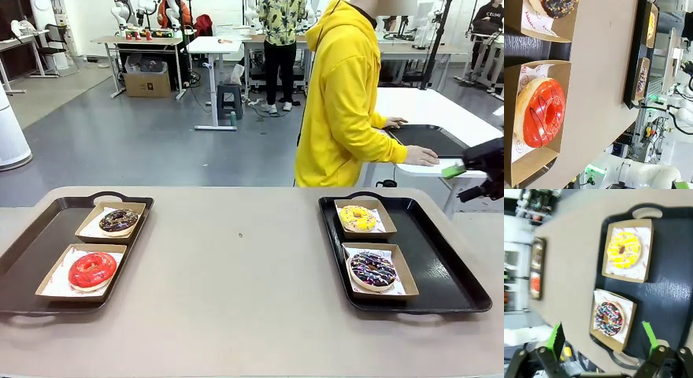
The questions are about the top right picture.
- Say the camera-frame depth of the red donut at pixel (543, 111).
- Roughly 33 cm.
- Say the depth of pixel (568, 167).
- Roughly 55 cm.
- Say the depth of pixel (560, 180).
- Roughly 53 cm.
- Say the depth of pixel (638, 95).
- Roughly 95 cm.
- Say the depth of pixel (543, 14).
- Roughly 32 cm.
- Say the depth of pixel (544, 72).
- Roughly 37 cm.
